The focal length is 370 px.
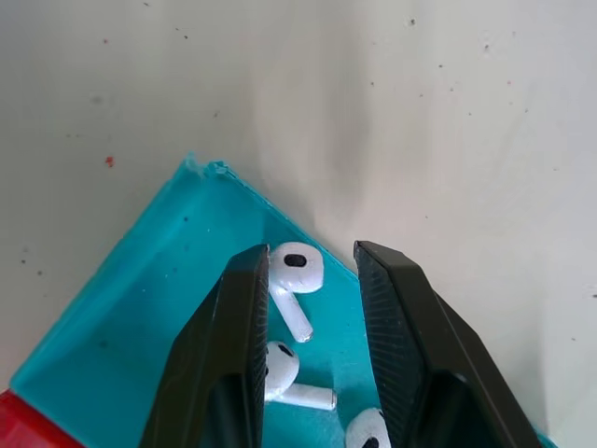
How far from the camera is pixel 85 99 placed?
0.111 m

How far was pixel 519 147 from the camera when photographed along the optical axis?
0.420 feet

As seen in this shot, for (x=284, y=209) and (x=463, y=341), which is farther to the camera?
(x=284, y=209)

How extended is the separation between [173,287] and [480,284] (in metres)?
0.109

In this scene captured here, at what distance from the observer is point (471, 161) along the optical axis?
0.421 feet

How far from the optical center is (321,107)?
0.121 m

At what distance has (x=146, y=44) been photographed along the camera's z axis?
11.0 centimetres

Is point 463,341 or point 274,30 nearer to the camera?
point 463,341

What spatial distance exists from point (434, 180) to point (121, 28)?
0.365 feet

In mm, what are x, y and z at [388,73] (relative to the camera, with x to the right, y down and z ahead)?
(31, -50, 122)

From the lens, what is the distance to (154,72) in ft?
0.365

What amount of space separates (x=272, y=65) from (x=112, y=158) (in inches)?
2.26

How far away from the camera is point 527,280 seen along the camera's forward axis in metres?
0.137

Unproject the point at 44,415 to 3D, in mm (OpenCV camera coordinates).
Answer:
(-63, 49, 93)

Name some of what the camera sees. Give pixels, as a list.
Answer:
- teal tray [139, 317]

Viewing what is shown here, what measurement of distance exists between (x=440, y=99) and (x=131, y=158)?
103 millimetres

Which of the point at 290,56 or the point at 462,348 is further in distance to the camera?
the point at 290,56

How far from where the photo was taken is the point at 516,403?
0.058m
